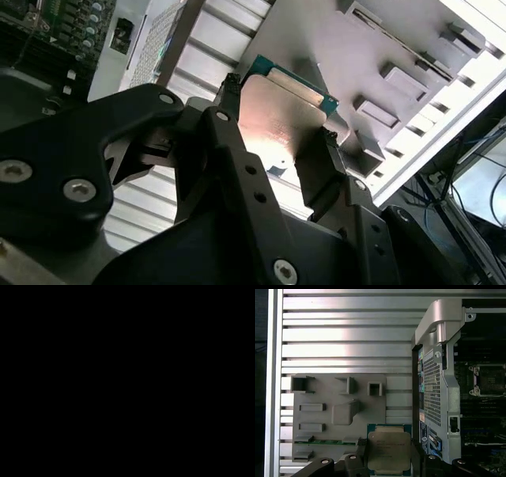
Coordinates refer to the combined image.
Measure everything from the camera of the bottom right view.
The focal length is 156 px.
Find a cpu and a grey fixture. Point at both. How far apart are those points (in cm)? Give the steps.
Cpu: at (388, 451), depth ≈ 15.2 cm
Grey fixture: at (339, 414), depth ≈ 22.7 cm
Gap across the image ≈ 7.0 cm
Depth gap = 22.7 - 15.2 = 7.5 cm
Distance = √(gap across the image² + depth gap²) = √(7.0² + 7.5²) = 10.3 cm
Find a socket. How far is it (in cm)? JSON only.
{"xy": [490, 380], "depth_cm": 34.9}
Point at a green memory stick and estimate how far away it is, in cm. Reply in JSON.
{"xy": [329, 442], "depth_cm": 35.0}
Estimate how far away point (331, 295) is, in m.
0.383
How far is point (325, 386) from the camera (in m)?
0.369
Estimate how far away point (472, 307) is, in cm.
20.6
